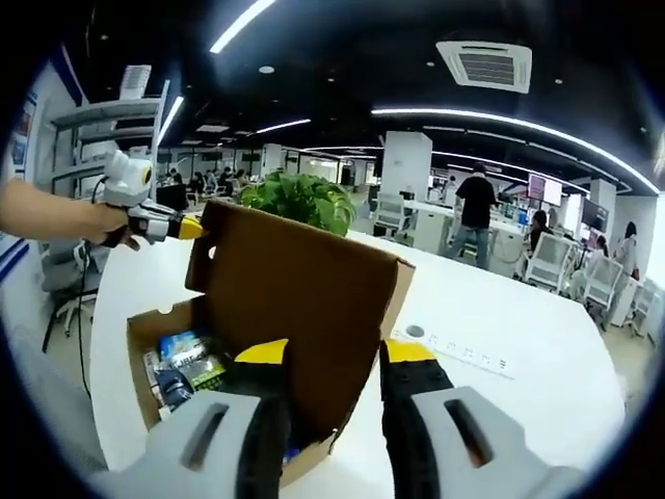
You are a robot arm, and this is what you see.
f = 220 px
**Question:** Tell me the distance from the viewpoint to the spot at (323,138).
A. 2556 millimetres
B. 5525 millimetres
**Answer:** B. 5525 millimetres

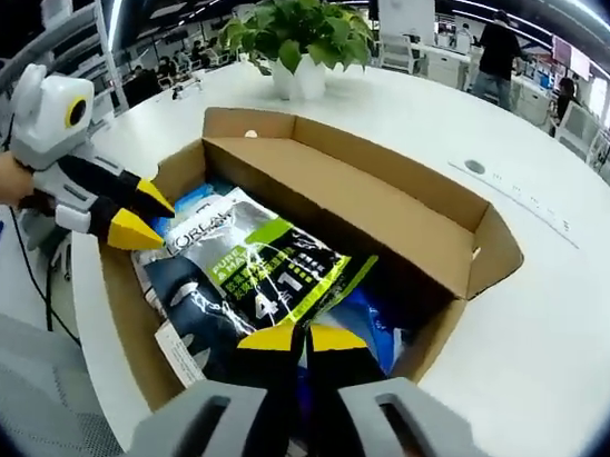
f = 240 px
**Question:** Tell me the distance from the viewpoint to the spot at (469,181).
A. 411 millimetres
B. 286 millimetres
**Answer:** B. 286 millimetres

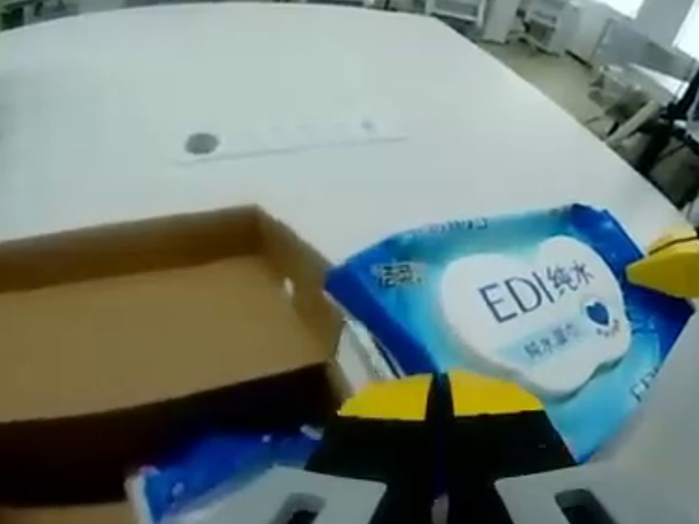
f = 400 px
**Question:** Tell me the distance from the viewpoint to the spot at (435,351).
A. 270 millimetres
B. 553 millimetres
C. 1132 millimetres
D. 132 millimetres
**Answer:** D. 132 millimetres

